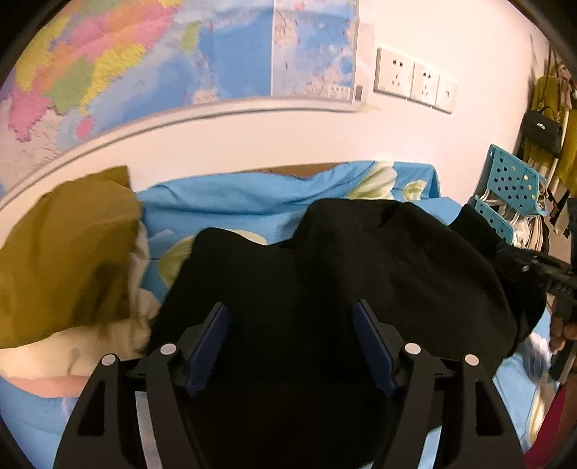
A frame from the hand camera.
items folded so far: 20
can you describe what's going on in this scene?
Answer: a big heap of black fabric is lying on a bed, with a brown pillow off to the left. the wall behind has a colorful poster and some white plates, and bags hang over on the right. black gripper fingers reach in from the bottom edge.
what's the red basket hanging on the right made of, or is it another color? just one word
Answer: teal
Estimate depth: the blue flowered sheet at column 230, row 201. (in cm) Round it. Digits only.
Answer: 31
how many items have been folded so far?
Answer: 20 items have been folded so far.
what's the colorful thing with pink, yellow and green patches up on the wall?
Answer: a map
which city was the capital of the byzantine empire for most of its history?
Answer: it was constantinople, which is now istanbul.
